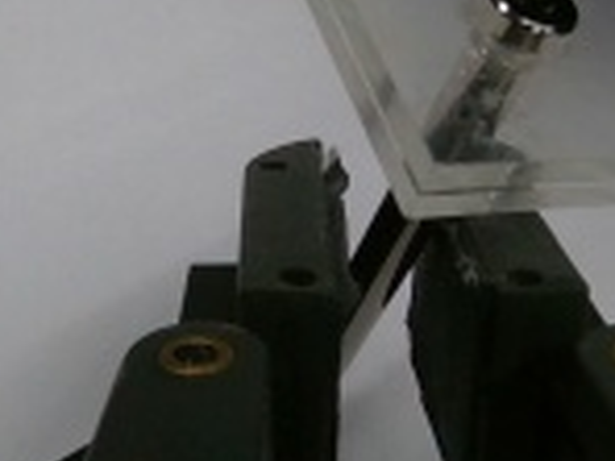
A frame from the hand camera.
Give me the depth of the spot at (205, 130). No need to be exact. Roughly 15 centimeters from the viewpoint.
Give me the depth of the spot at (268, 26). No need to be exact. Roughly 17 centimeters from the viewpoint.
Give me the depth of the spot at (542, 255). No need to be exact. Roughly 8 centimeters from the viewpoint.
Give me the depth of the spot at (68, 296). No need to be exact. Roughly 13 centimeters from the viewpoint.
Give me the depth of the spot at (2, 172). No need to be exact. Roughly 14 centimeters from the viewpoint.
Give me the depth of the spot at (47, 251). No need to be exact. Roughly 13 centimeters from the viewpoint.
